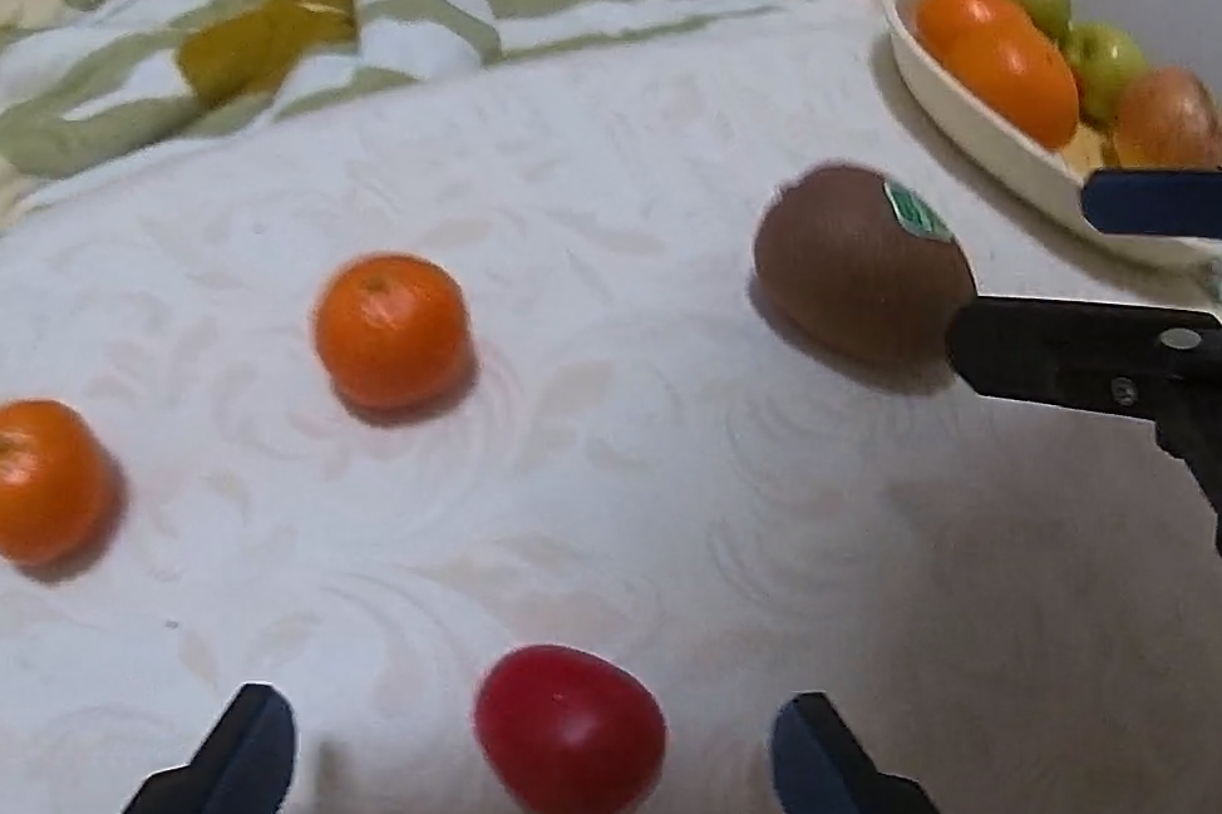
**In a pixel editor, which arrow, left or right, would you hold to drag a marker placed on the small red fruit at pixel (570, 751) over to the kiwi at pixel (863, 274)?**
Right

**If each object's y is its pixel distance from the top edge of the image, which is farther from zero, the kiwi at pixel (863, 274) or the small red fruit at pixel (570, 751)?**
The small red fruit

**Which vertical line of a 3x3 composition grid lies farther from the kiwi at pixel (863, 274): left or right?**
Left

